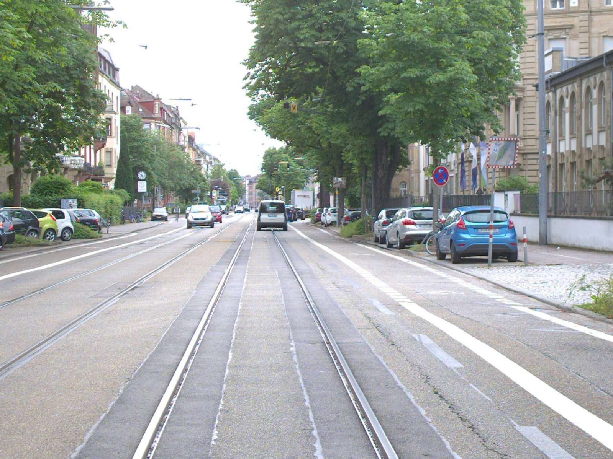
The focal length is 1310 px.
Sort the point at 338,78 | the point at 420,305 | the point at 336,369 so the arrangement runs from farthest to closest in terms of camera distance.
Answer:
the point at 338,78, the point at 420,305, the point at 336,369

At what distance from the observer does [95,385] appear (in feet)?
35.4

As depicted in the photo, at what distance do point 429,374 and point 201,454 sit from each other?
4157mm

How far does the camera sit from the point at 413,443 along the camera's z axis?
8363 millimetres

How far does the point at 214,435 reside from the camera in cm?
848

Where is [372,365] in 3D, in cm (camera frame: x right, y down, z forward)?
(61, 126, 1227)

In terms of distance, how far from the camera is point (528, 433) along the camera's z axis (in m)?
8.66

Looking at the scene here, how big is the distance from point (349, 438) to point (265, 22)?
48.9 metres

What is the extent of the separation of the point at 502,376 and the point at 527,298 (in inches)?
433

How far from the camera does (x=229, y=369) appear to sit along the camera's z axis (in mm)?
11834

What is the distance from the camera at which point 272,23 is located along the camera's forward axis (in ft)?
185

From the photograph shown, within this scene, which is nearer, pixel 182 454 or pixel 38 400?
pixel 182 454

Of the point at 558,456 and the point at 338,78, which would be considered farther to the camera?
the point at 338,78

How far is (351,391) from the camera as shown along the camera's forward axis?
417 inches

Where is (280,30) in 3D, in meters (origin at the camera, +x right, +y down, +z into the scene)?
(-1.11, -8.37, 55.58)

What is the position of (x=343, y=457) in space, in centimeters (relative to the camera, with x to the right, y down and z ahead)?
(22, 135, 783)

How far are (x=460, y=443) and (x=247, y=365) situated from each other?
4109mm

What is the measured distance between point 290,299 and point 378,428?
1134 centimetres

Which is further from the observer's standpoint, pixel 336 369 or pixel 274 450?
pixel 336 369

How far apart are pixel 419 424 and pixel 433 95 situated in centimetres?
3284

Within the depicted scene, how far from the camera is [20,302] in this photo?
1959 centimetres

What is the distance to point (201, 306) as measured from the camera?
743 inches

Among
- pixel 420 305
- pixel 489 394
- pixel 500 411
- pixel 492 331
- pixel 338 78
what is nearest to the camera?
pixel 500 411
